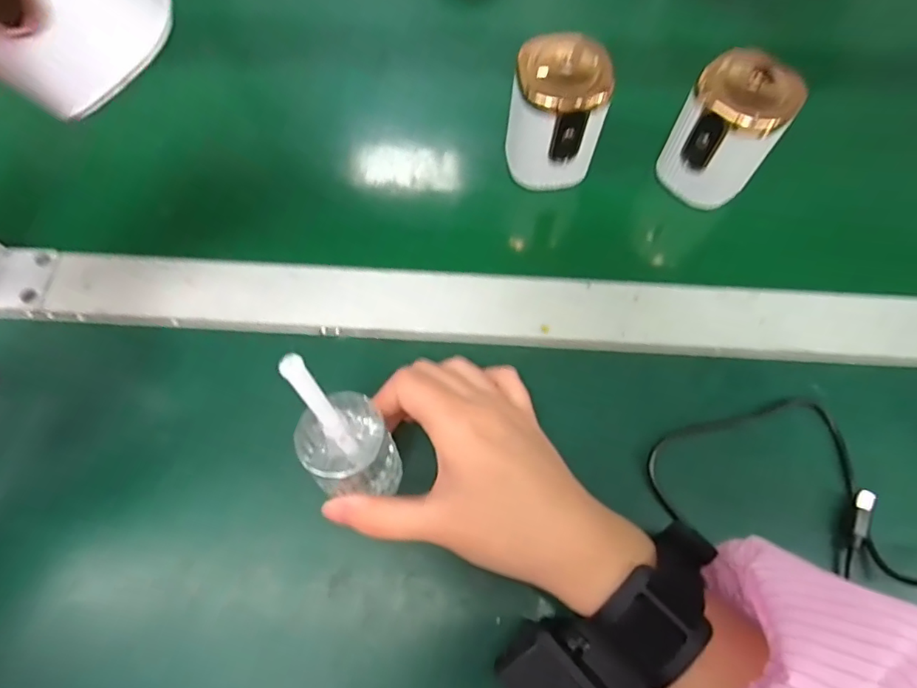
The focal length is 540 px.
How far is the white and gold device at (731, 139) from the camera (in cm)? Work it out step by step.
Edge pixels: (774, 57), (679, 200)
Physical size ≈ 10.4 cm
Size in the image = sqrt((774 - 679)^2 + (200 - 57)^2) = 172 px
Distance = focal length * physical size / size in the image = 540 * 10.4 / 172 = 32.7 cm
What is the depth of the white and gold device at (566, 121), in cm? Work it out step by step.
Edge pixels: (569, 32), (547, 191)
Physical size ≈ 9.8 cm
Size in the image = sqrt((569 - 547)^2 + (191 - 32)^2) = 161 px
Distance = focal length * physical size / size in the image = 540 * 9.8 / 161 = 32.9 cm
